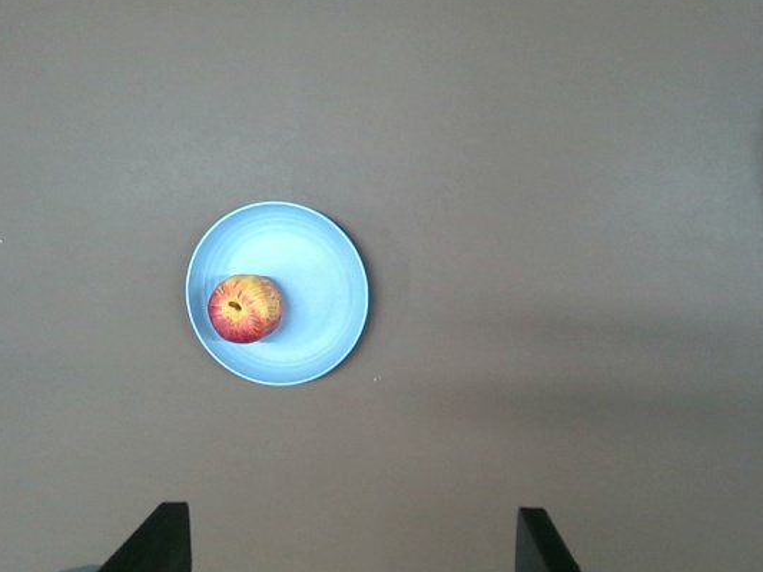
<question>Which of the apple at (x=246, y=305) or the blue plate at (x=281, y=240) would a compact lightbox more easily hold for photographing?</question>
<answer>the apple</answer>
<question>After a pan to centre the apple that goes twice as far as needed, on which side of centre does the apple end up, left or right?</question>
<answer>right</answer>
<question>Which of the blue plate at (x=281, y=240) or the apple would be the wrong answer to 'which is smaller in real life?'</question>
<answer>the blue plate</answer>
